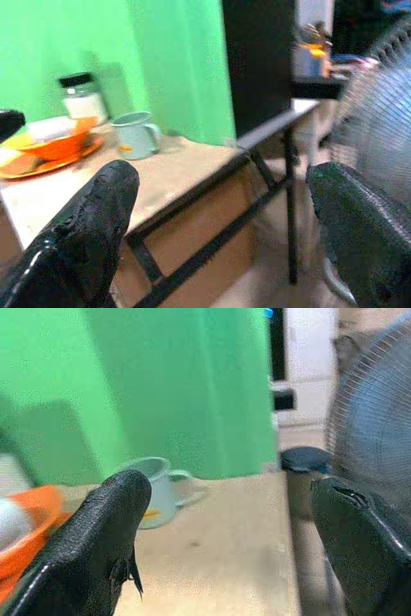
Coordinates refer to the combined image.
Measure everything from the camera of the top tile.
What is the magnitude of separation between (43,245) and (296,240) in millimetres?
912

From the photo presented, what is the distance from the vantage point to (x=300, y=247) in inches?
36.95

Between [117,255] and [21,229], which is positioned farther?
[21,229]

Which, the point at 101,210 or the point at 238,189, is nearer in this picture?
the point at 101,210

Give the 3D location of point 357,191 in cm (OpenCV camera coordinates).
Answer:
(4.4, 1.2, 7.5)

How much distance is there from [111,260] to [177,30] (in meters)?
0.463

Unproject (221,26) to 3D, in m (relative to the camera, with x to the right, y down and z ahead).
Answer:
(0.025, -0.202, 0.421)

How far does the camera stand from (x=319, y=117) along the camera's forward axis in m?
0.806

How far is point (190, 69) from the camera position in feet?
1.574

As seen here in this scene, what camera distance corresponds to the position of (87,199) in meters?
0.071

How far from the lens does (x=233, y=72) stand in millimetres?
466

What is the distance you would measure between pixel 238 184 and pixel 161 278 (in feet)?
1.287

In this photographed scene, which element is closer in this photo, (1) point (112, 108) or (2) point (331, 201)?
(2) point (331, 201)

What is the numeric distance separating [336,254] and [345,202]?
1.9cm

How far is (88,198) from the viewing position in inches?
2.81

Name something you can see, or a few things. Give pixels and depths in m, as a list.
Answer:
- orange plate (44, 161): 0.593 m

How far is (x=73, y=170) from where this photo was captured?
53.3 centimetres

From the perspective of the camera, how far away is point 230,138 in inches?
19.35
